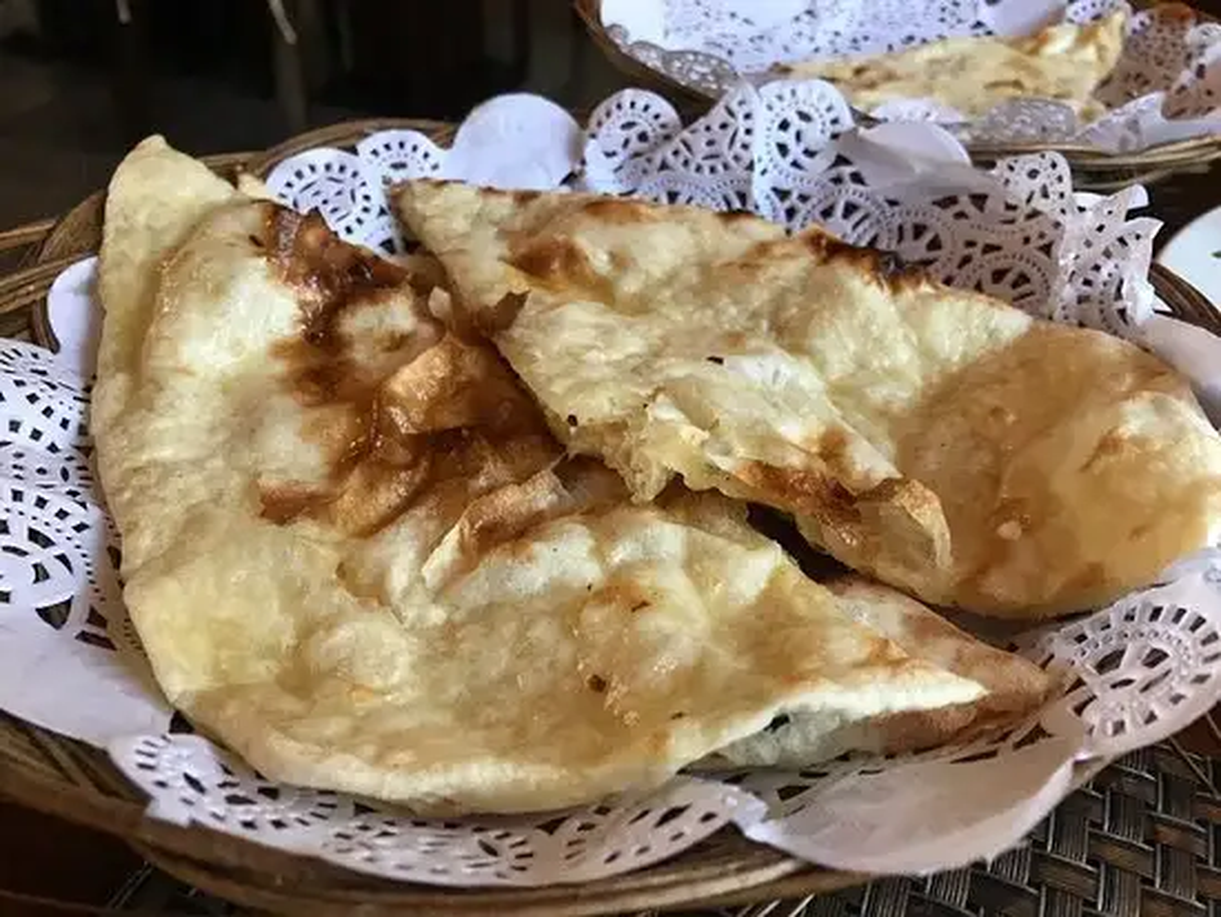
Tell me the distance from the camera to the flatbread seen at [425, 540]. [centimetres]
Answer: About 46.8 centimeters.
